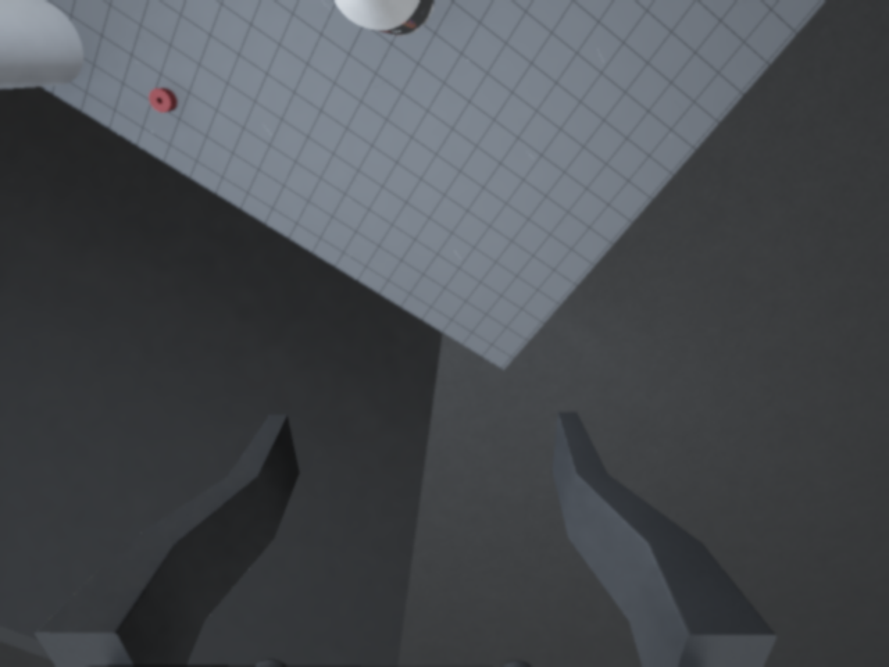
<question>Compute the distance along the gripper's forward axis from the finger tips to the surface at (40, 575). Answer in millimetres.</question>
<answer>Roughly 147 mm</answer>
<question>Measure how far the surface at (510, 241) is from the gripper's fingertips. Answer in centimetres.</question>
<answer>Roughly 45.0 cm</answer>
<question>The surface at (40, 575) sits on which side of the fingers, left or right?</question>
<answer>Left</answer>
